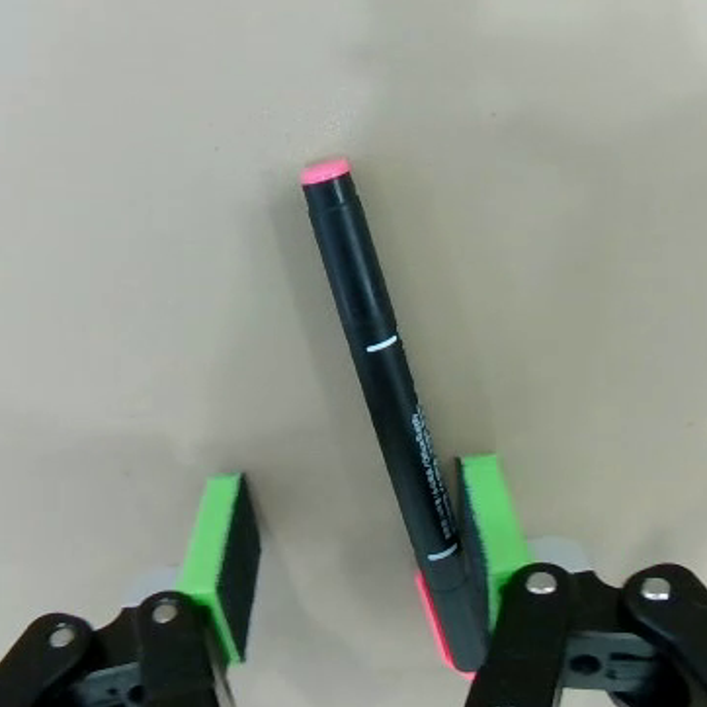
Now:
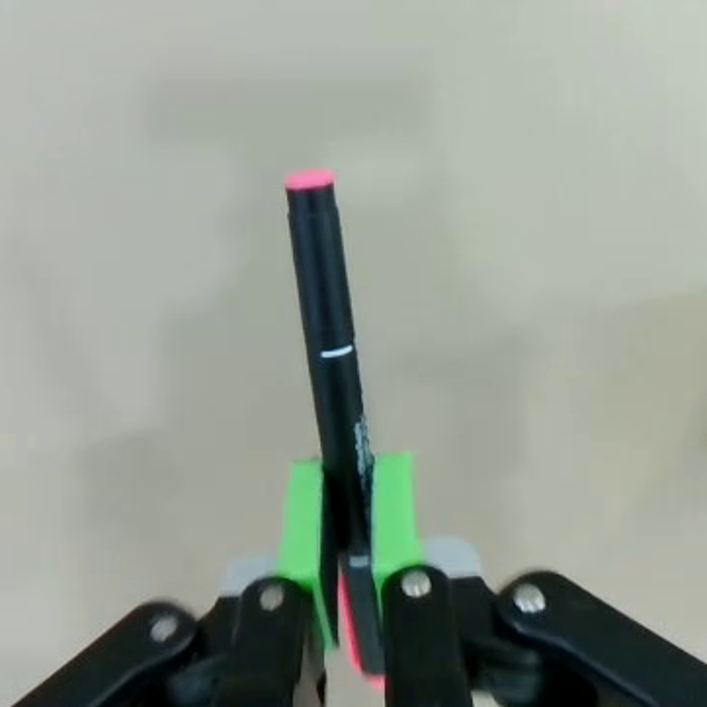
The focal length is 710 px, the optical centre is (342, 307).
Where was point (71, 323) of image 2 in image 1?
[2, 62]
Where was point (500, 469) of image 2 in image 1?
[628, 332]
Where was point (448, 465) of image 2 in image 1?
[550, 316]
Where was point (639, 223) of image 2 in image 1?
out of view
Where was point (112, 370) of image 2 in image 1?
[55, 129]
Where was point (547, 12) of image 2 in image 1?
out of view
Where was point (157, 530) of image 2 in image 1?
[115, 364]
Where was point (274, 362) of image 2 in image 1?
[292, 125]
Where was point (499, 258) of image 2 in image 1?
[663, 1]
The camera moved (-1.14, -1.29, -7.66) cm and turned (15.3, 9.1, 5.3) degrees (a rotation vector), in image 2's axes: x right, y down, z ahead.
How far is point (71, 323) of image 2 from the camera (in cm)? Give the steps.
In image 1: (2, 62)
Lens distortion: too large to triangulate
Depth by eye ≈ 19.7 cm
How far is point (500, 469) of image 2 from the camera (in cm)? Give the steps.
In image 1: (628, 332)
Lens distortion: too large to triangulate
Depth by eye ≈ 21.7 cm
